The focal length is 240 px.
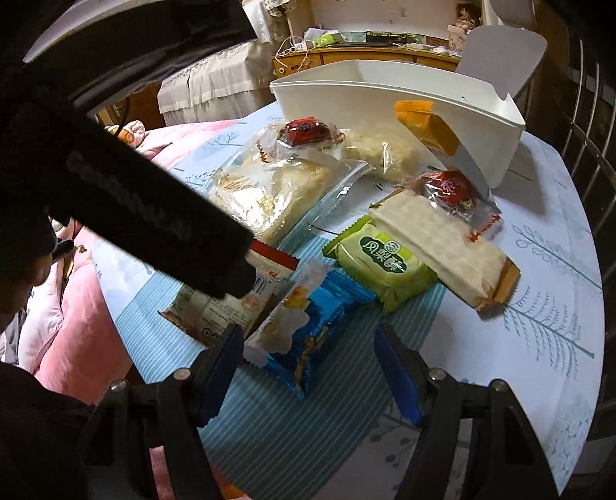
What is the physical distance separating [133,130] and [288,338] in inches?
69.47

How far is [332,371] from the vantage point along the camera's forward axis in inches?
5.23

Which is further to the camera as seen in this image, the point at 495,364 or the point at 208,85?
the point at 208,85

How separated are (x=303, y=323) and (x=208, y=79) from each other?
1.950 meters

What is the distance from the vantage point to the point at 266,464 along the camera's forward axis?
10.3cm

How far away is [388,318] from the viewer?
145mm

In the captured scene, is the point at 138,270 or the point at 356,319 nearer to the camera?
the point at 356,319

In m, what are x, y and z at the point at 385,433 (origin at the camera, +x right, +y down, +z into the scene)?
(0.044, 0.097, 0.105)

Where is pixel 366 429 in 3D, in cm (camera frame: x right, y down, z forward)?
(3.3, 9.5, 10.9)

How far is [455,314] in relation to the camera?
0.445 feet

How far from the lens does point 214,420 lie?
0.401 feet

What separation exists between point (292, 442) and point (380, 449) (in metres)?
0.052

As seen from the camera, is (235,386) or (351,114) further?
(351,114)

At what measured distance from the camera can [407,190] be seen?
18.7 cm

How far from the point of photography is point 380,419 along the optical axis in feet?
0.363

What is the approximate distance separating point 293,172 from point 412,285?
14.0cm

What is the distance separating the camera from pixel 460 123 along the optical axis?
0.509 ft

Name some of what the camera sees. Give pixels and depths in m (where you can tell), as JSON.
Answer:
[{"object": "green cake", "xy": [385, 265], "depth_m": 0.147}, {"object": "counter", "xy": [539, 307]}, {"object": "white bin", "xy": [385, 100], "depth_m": 0.187}]
